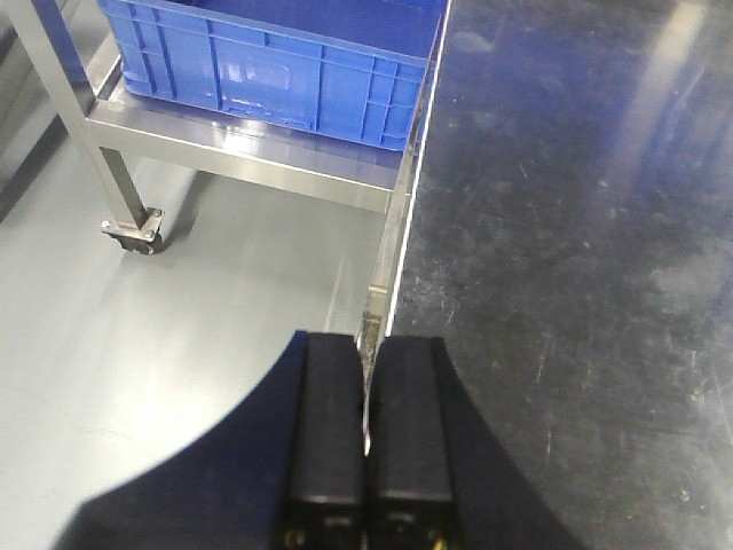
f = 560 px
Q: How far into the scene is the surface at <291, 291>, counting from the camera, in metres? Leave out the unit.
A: 1.136
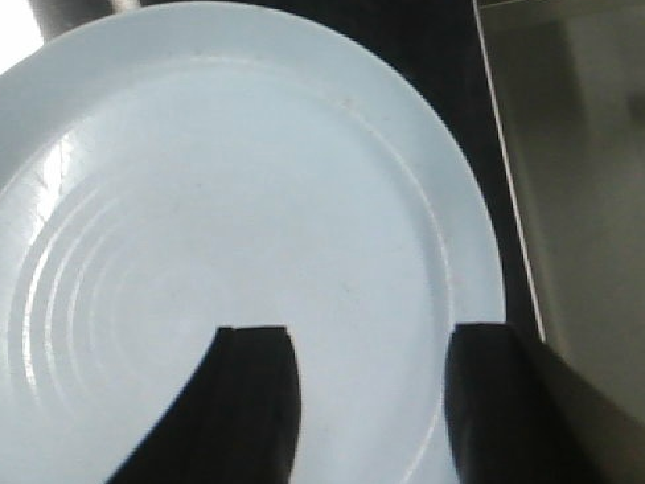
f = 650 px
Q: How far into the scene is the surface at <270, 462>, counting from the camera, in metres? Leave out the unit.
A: 0.085
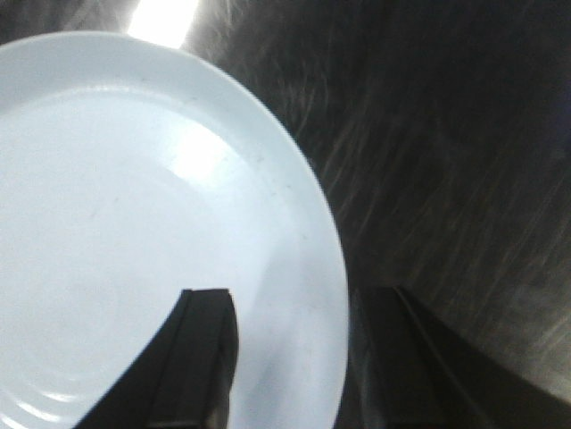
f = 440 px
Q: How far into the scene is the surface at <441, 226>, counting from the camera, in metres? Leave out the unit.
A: 0.171
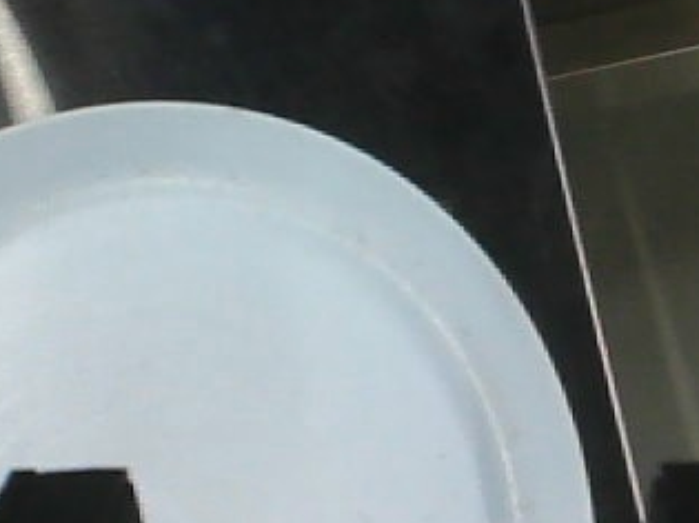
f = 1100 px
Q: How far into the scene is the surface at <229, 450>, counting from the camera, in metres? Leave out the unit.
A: 0.232
